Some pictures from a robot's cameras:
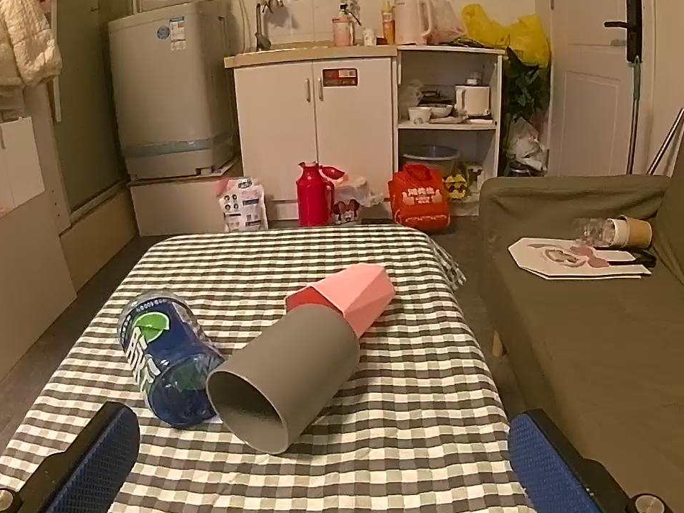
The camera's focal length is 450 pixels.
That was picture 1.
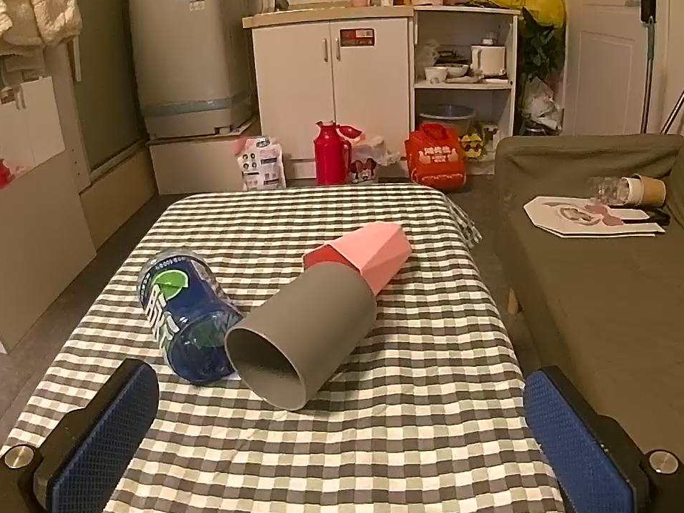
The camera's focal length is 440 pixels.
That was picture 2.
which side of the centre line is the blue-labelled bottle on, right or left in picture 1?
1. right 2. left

2

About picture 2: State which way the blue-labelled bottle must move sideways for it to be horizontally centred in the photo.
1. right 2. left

1

